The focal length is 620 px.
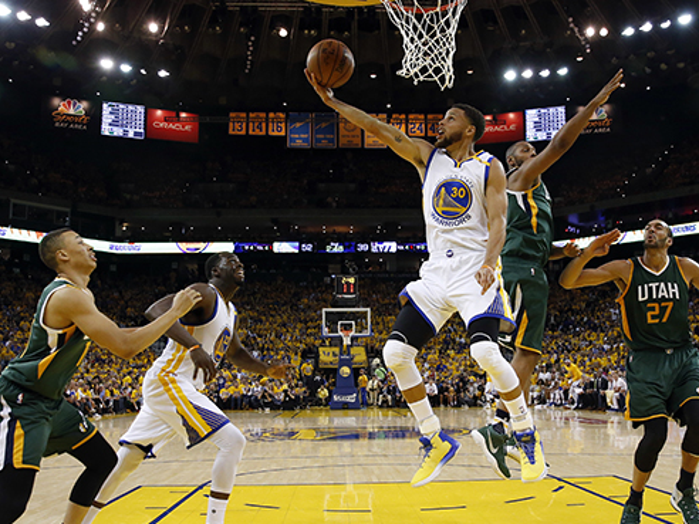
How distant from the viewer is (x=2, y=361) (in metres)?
22.2

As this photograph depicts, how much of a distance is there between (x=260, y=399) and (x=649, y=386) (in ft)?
60.9

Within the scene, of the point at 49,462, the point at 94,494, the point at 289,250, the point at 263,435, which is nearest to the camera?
the point at 94,494

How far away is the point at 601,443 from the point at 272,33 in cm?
2129

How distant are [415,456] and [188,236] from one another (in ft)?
90.7

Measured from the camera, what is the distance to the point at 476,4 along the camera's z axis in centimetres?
2275

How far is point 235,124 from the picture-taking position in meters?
32.4

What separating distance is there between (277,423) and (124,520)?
1106 cm

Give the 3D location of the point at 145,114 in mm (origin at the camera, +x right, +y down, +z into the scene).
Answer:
(-10442, -7566, 31609)

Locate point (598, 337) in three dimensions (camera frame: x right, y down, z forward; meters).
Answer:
(10.87, 3.28, 26.92)

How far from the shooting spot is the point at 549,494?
18.5 feet

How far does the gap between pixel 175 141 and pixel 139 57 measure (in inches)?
264

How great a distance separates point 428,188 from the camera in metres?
4.30

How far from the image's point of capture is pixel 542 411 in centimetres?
2056

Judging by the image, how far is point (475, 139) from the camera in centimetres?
446

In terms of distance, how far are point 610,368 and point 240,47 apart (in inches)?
773

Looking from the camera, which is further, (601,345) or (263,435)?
(601,345)

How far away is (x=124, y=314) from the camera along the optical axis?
104 feet

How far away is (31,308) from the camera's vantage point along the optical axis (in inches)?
1144

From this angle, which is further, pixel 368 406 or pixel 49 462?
pixel 368 406

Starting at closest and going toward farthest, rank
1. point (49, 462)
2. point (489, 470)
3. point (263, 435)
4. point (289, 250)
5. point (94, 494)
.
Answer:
1. point (94, 494)
2. point (489, 470)
3. point (49, 462)
4. point (263, 435)
5. point (289, 250)

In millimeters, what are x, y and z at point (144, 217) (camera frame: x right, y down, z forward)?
(-11622, -2492, 34937)

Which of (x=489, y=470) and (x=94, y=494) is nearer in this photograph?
(x=94, y=494)
